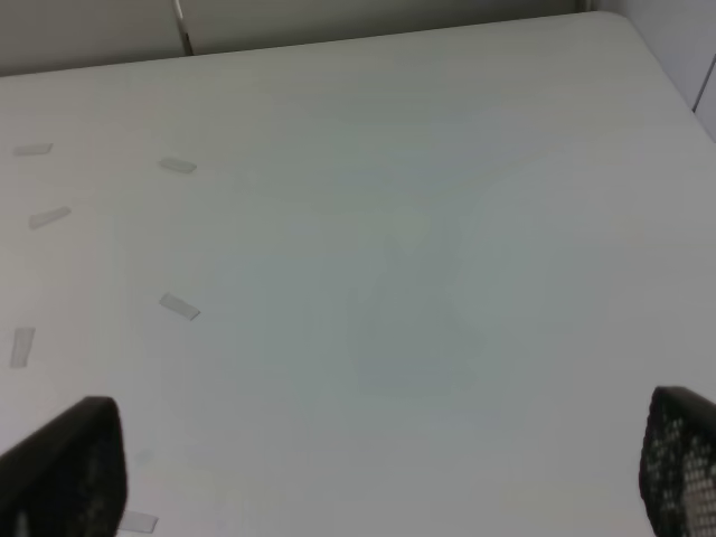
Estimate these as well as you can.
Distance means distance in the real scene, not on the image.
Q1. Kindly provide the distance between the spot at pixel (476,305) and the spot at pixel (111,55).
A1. Close to 46.8 cm.

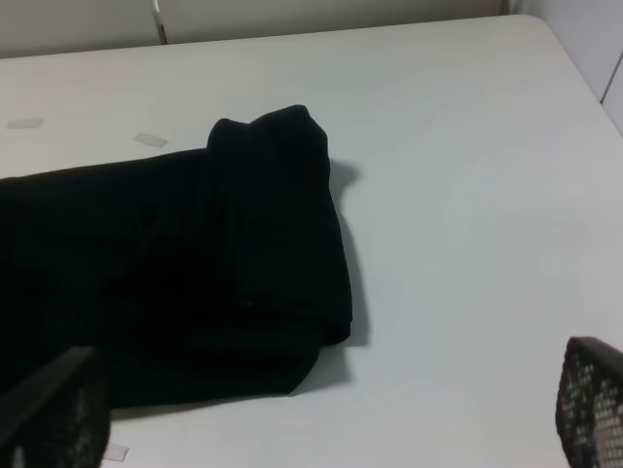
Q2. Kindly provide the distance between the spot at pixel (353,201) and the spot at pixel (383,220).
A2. Close to 3.3 cm.

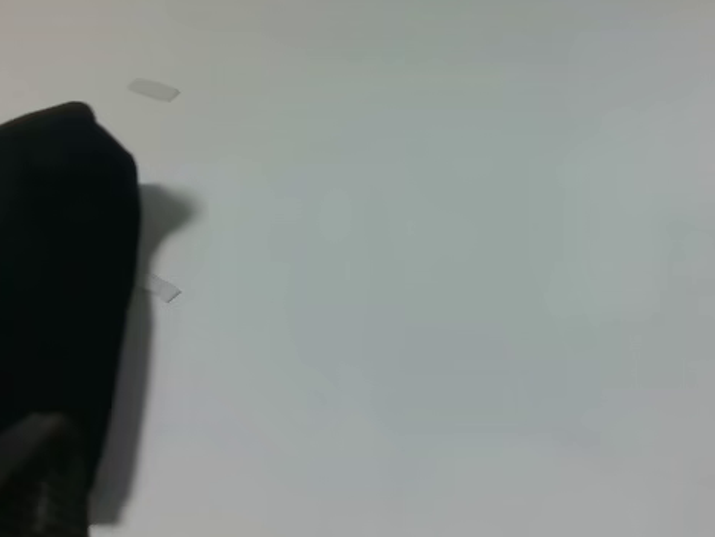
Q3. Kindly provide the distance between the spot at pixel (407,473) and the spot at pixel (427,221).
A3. Close to 14.4 cm.

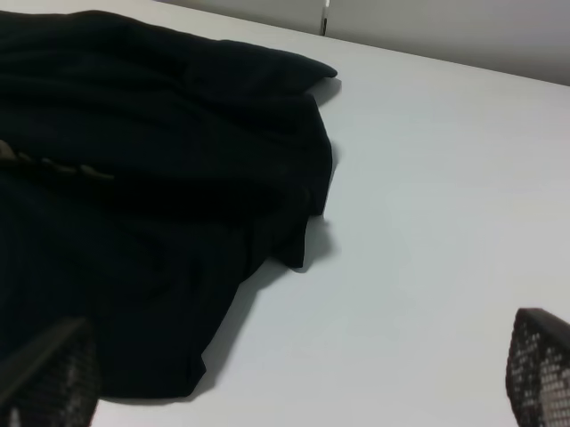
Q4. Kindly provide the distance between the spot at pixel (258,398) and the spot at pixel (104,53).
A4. Close to 43.4 cm.

